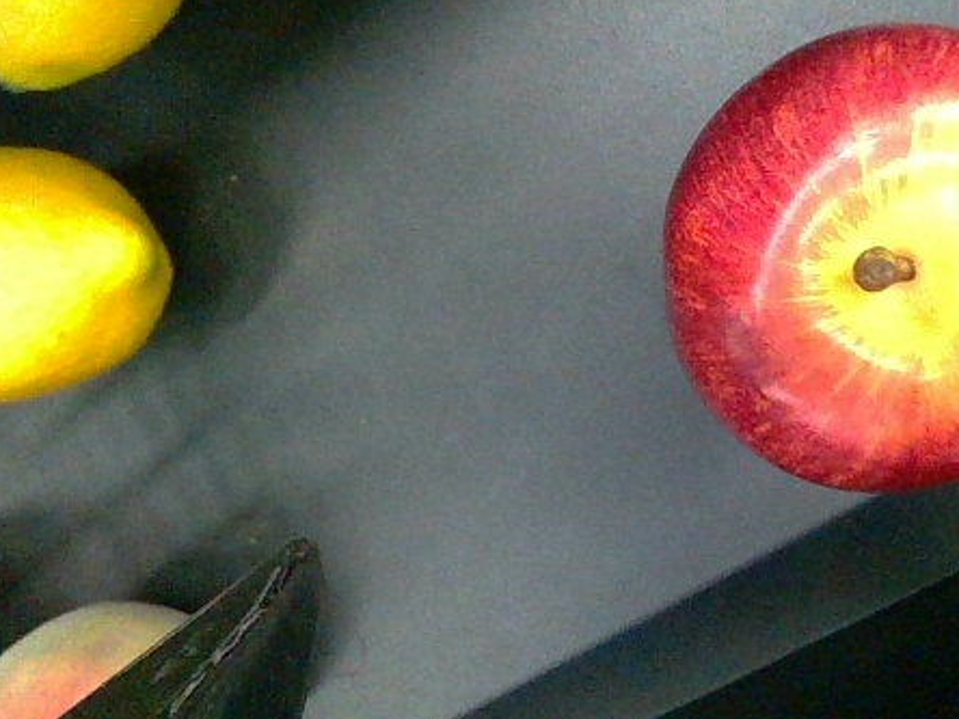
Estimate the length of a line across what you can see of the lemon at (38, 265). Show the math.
Real size ≈ 6.0 cm
Opposite edges: (38, 150), (38, 394)
Size in the image = 394 - 150 = 244 px
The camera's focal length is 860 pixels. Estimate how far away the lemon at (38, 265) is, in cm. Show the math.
Depth = focal length · real size / size in the image = 860 · 6.0 / 244 = 21.1 cm
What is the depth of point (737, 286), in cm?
12.9
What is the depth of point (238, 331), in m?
0.250
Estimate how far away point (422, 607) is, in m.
0.261
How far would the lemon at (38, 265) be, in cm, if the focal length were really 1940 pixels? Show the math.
Depth = focal length · real size / size in the image = 1940 · 6.0 / 244 = 47.7 cm
